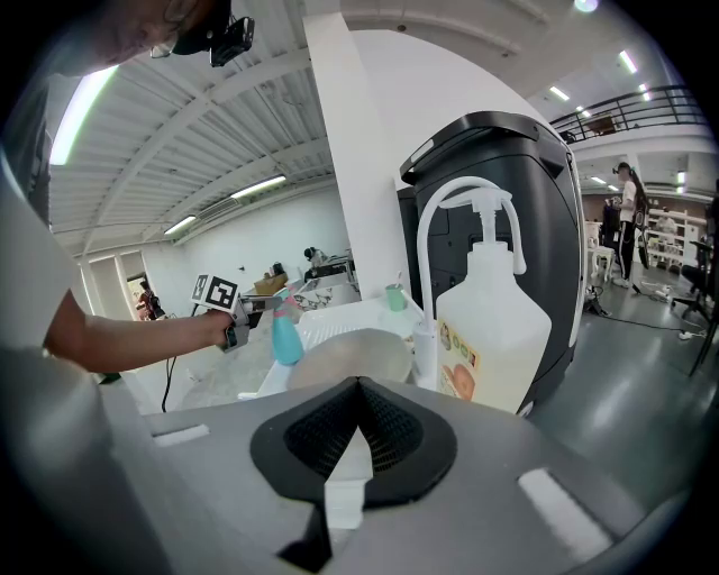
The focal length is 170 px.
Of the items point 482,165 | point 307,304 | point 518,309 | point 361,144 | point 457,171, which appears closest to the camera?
point 518,309

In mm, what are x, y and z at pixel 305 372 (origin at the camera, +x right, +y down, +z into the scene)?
(-143, 208, 407)

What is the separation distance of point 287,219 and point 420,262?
15.016 ft

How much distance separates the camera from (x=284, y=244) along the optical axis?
4.159 meters

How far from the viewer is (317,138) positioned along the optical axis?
2249mm

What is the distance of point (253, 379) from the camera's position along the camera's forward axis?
1556mm

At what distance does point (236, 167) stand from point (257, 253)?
7.539ft

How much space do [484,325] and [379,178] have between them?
29.33 inches

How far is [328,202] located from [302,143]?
5.591 ft

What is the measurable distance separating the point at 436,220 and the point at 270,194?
14.955ft

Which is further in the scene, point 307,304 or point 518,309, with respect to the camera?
point 307,304

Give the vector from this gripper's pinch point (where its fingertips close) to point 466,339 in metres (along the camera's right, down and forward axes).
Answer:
(0.091, -0.016, 0.012)

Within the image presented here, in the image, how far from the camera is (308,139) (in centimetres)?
221.0

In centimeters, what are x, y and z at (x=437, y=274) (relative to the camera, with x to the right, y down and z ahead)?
(31.2, -7.1, 64.5)

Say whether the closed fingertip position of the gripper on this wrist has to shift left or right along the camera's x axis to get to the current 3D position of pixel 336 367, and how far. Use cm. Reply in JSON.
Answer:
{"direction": "left", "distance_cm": 5.7}

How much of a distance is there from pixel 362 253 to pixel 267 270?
442.1 centimetres

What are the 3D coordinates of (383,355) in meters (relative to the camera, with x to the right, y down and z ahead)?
(0.063, 0.167, 0.430)

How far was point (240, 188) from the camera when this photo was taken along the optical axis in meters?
2.978

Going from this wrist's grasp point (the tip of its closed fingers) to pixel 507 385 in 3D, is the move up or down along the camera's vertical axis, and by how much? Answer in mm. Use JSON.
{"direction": "down", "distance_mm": 21}

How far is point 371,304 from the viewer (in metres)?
0.737

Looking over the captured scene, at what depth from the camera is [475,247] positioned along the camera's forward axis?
120 mm

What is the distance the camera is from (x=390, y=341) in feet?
1.490

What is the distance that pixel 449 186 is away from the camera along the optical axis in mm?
210

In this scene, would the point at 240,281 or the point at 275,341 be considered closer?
the point at 275,341

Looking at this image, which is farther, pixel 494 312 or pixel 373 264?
pixel 373 264

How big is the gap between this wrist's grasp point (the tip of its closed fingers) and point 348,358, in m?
0.380

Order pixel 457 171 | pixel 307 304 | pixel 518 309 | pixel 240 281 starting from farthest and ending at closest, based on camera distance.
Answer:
pixel 240 281 > pixel 307 304 > pixel 457 171 > pixel 518 309
